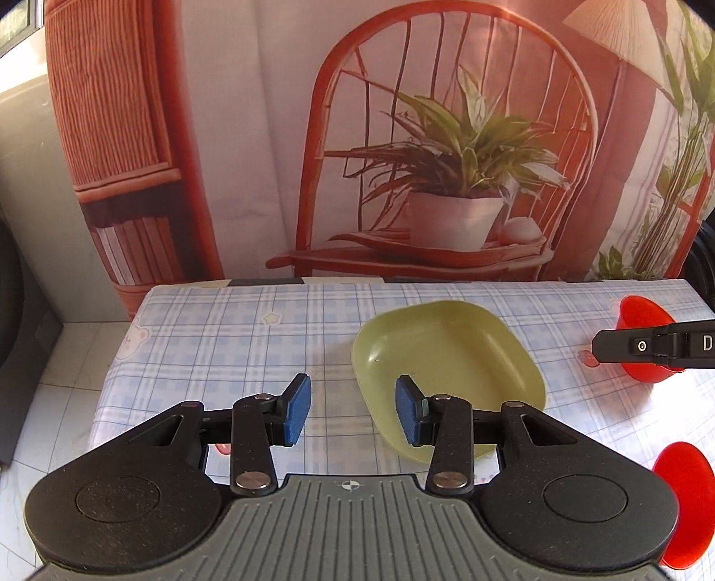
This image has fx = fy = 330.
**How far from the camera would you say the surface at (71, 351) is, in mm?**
About 845 mm.

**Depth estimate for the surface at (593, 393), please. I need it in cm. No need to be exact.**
25 cm, roughly.

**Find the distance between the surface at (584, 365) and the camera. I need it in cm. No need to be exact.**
Around 28 cm.

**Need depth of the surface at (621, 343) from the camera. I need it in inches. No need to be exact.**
That's 5 in.

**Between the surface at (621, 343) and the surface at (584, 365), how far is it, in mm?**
That's roughly 176 mm.

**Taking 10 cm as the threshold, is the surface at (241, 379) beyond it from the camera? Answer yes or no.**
yes

